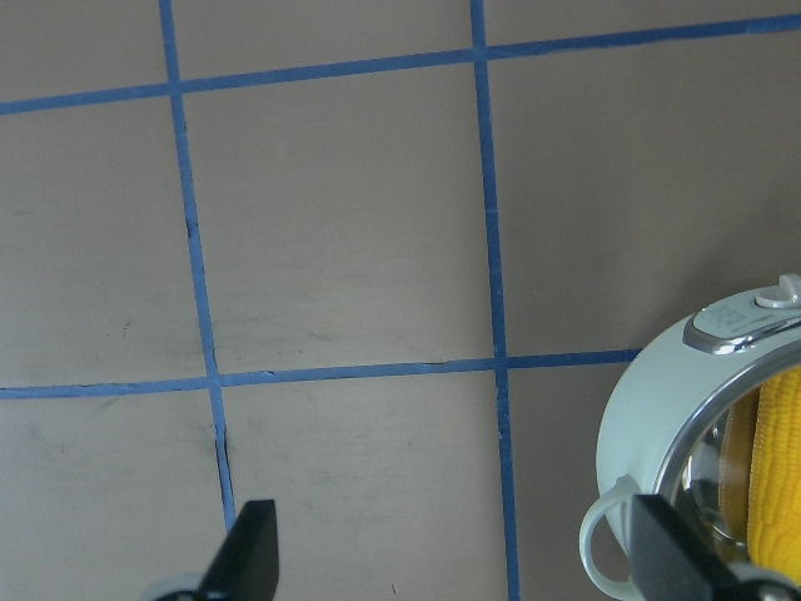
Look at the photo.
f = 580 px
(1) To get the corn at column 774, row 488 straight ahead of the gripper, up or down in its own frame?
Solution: down
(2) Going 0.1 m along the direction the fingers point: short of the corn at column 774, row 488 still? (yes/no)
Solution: yes
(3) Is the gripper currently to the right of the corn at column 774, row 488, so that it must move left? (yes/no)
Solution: no
